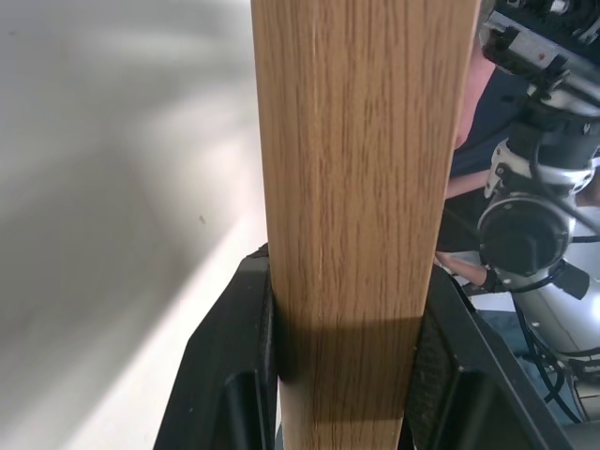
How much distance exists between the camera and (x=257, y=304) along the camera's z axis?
0.067 metres

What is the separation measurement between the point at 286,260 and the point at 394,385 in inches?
1.36

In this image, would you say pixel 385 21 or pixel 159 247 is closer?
pixel 385 21

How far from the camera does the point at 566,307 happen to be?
289 millimetres

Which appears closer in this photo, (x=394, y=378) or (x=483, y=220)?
(x=394, y=378)

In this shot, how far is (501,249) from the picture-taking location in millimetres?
281

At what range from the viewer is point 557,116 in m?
0.230

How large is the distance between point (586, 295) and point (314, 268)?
1.048 ft

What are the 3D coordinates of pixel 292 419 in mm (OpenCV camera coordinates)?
(-2, 43, 81)

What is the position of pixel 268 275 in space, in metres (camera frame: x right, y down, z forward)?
(-0.006, 0.010, 0.076)

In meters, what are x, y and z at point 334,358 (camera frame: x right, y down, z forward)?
(0.006, 0.025, 0.069)

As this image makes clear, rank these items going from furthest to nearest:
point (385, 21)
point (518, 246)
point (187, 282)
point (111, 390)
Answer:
1. point (518, 246)
2. point (187, 282)
3. point (111, 390)
4. point (385, 21)

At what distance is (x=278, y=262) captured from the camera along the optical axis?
65 mm

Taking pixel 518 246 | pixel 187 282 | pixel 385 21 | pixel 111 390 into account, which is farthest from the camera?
pixel 518 246

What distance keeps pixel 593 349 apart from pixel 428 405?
321mm

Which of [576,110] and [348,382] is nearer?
[348,382]

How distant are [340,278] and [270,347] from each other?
17 millimetres

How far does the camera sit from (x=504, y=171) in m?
0.270

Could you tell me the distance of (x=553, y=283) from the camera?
0.288 metres

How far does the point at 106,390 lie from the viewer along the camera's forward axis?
0.126 m

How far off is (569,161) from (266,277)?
0.840 feet

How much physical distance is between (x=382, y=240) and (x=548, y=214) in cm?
25.8

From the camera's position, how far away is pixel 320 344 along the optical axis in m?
0.067
